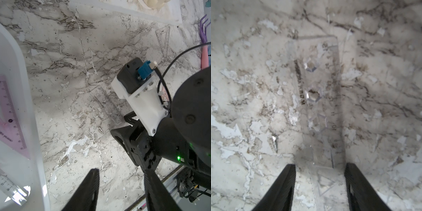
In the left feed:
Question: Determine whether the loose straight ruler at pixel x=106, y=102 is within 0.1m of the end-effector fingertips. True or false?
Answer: False

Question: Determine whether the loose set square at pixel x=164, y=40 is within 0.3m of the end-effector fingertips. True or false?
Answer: False

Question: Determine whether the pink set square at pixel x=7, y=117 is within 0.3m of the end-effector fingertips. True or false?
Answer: True

